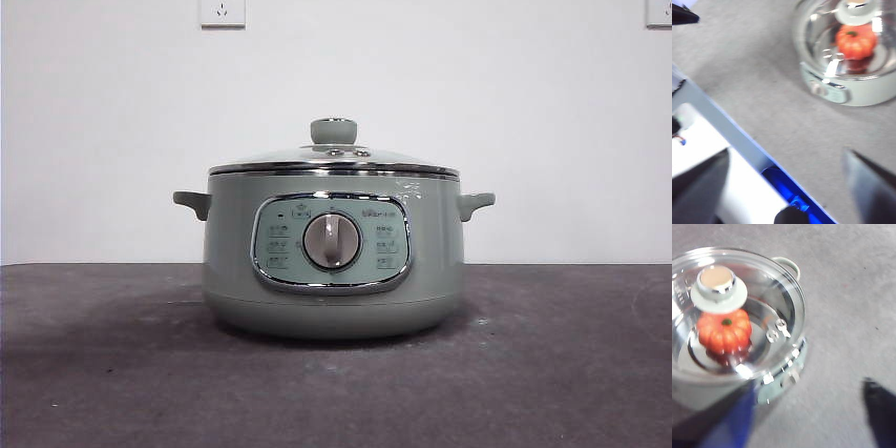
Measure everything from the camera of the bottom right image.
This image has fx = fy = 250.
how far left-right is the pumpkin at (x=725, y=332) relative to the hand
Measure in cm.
left: 12.6 centimetres
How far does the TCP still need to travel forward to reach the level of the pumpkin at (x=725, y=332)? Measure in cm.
approximately 24.4 centimetres
